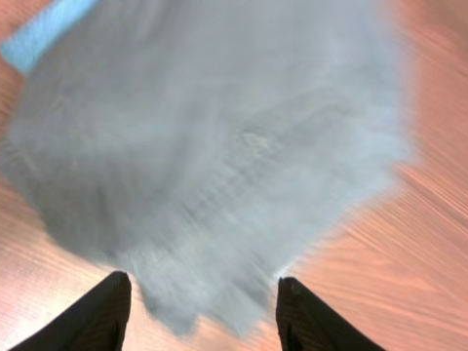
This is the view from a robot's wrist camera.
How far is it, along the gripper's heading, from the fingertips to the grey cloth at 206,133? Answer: 0.220 m
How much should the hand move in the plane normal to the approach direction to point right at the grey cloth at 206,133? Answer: 0.001 m right; 0.024 m down
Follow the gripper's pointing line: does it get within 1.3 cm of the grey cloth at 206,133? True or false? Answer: False
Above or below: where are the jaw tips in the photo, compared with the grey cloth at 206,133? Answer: Below
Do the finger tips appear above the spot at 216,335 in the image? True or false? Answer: True
